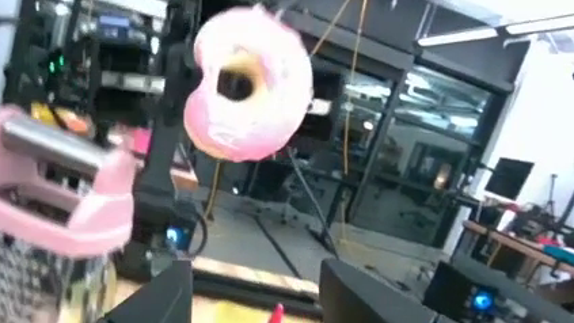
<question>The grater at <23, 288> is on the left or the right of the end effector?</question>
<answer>The grater at <23, 288>? left.</answer>
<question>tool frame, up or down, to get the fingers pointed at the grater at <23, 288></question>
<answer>It's down in the gripper's frame.</answer>
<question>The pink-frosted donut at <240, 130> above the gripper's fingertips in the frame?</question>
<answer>Yes.</answer>
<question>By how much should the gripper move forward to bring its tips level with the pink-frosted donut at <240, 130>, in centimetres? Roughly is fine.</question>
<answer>About 16 centimetres, forward only.</answer>
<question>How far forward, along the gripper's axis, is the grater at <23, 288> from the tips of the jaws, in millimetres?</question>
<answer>153 millimetres forward.</answer>
